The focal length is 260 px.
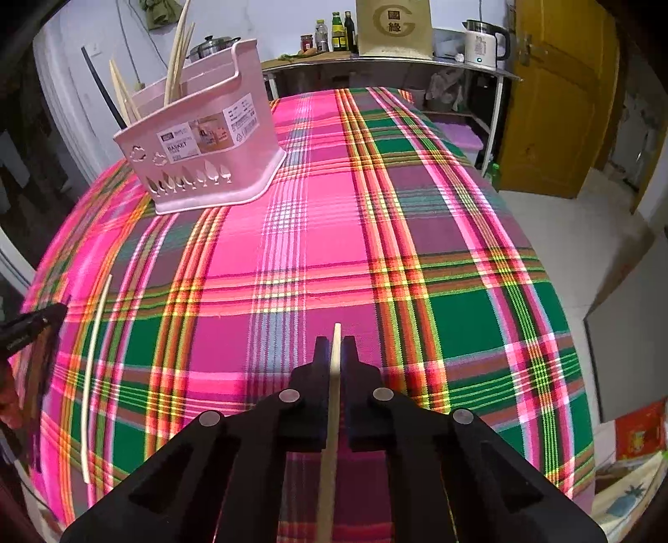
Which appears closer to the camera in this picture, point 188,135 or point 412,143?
point 188,135

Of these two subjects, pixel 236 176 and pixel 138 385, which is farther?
pixel 236 176

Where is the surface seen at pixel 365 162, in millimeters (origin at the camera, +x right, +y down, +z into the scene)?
(31, -110, 222)

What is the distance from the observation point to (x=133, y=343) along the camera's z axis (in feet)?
0.47

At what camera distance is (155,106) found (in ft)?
0.54

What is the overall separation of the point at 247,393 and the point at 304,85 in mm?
1449

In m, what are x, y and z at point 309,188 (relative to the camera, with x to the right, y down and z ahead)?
(-0.019, -0.077, 0.207)

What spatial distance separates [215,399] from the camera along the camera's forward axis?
117mm

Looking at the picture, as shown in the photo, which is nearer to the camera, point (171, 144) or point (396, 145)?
point (171, 144)

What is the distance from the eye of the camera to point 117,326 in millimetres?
153

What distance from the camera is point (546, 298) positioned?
0.12 meters

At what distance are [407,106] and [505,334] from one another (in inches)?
14.66

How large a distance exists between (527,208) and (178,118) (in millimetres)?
1621

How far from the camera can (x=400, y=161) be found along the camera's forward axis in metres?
0.22

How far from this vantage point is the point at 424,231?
16.4cm

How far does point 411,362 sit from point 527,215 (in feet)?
4.91

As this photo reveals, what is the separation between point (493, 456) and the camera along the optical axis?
0.151ft

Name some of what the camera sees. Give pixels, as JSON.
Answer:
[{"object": "pale chopstick", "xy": [334, 397]}]
